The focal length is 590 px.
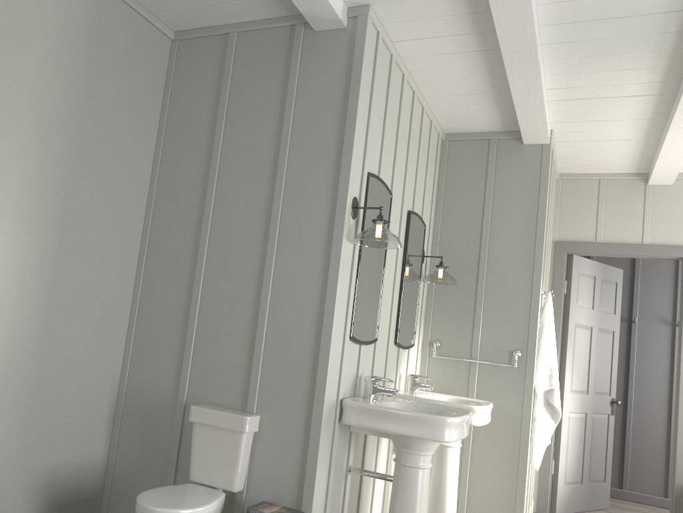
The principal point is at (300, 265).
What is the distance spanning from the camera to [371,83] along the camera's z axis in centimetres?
295

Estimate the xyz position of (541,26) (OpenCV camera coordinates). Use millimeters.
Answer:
(1168, -1154, 2845)

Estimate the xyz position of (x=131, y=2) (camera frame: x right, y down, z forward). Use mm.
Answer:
(-864, -1352, 3029)

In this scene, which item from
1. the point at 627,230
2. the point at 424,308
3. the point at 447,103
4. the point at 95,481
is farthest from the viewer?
the point at 627,230

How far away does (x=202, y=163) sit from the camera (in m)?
3.13

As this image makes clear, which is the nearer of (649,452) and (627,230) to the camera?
(627,230)

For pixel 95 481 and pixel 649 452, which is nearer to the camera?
pixel 95 481

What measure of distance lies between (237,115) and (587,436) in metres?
4.00

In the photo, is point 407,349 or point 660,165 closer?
point 407,349

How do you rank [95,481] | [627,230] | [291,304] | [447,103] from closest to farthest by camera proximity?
[291,304], [95,481], [447,103], [627,230]

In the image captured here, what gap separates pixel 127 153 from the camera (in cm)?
309

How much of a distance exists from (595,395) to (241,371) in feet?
11.8

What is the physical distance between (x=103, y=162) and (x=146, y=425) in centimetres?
135

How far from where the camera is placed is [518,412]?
12.9ft

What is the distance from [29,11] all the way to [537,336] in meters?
3.45

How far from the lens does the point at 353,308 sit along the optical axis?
113 inches

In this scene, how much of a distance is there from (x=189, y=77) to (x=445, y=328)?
241cm

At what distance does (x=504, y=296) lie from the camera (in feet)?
13.4

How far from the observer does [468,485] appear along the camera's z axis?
3982mm

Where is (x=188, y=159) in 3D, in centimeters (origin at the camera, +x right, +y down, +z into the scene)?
(-60, -57, 318)

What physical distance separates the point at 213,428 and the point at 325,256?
0.95 meters

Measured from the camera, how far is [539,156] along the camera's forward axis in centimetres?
411

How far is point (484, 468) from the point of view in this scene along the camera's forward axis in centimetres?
395
